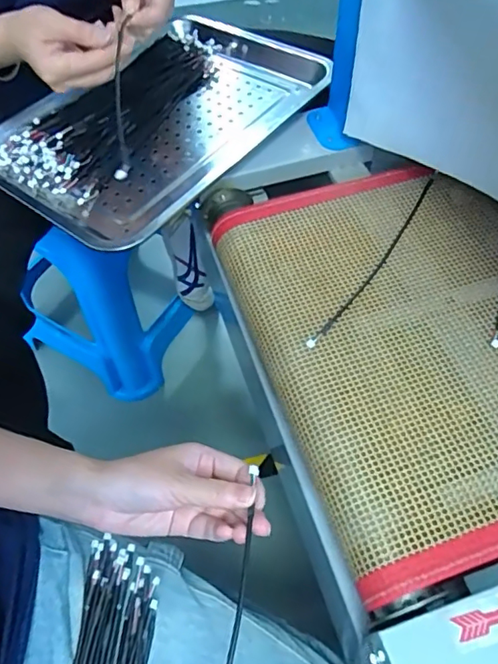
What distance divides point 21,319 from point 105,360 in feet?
1.39

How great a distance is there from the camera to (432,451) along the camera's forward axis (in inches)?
16.88

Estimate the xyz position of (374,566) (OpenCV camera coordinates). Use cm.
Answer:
(9.0, 16.8, 38.5)

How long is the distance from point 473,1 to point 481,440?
13.15 inches

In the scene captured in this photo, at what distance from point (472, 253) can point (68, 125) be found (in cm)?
46.8

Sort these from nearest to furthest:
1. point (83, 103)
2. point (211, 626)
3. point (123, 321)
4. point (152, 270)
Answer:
1. point (211, 626)
2. point (83, 103)
3. point (123, 321)
4. point (152, 270)

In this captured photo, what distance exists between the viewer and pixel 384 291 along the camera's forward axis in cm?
51.2

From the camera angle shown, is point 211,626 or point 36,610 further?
point 211,626

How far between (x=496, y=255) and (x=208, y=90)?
41.7 cm

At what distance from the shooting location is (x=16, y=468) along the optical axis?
371mm

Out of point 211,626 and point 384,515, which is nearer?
point 384,515

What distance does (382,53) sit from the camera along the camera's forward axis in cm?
51.6

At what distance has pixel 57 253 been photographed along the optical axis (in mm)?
887

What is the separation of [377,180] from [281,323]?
22.0 cm

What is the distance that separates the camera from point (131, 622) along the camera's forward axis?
425 millimetres

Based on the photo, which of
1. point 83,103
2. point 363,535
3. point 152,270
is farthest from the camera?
point 152,270

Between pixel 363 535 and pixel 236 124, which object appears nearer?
pixel 363 535

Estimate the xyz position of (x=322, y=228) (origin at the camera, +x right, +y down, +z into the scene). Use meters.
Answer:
(0.078, -0.110, 0.559)

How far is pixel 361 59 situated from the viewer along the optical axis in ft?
1.78

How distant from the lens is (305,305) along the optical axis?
0.51 meters

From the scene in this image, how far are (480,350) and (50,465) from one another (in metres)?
0.37

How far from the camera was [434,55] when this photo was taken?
1.487 ft

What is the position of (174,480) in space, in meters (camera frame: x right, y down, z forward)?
(-0.049, 0.098, 0.354)
